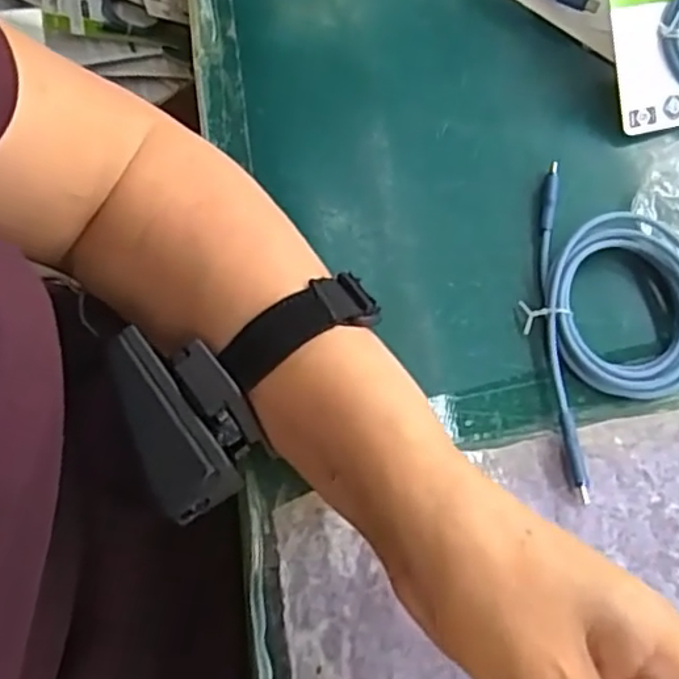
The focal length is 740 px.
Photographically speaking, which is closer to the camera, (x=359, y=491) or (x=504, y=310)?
(x=359, y=491)

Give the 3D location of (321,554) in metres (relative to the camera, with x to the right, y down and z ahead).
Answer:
(-0.006, 0.089, 0.332)

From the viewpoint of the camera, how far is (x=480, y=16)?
0.429 metres

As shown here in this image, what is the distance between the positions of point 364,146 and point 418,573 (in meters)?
0.239

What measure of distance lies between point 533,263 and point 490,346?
5.2 cm

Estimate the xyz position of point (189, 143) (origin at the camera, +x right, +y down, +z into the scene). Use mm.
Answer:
(-68, -90, 333)

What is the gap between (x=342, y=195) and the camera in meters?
0.389

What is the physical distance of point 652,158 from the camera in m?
0.387

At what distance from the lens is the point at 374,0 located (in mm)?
444

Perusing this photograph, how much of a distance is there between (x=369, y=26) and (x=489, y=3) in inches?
3.03

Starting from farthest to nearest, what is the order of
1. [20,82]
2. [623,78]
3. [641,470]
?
[623,78] > [641,470] > [20,82]

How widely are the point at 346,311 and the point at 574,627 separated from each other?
0.431 ft

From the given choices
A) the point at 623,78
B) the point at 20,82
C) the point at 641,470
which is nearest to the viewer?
the point at 20,82

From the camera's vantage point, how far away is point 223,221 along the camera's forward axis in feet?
1.010

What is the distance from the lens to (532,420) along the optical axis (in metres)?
0.347

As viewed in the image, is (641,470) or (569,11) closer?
(641,470)

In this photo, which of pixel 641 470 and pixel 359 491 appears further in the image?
pixel 641 470

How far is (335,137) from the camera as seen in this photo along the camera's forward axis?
40.6 centimetres

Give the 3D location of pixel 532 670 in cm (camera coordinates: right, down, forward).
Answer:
(5.5, 9.2, 22.1)

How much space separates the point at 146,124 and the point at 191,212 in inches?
1.94

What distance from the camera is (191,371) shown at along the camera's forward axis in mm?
287

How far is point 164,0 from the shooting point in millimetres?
912
